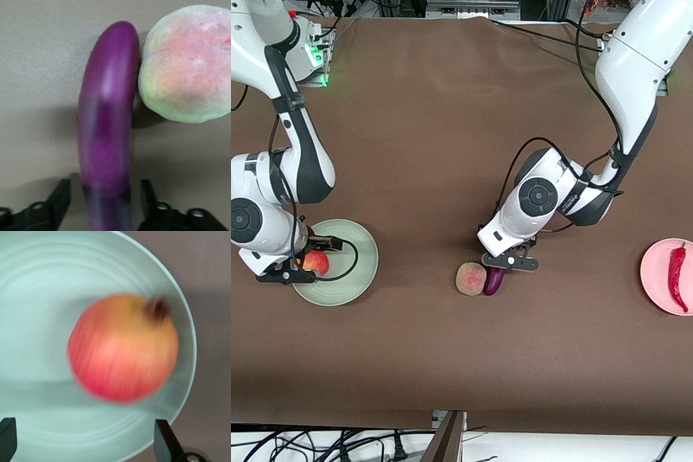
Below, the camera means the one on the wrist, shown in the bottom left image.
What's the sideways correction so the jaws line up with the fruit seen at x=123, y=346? Right: 0.024 m.
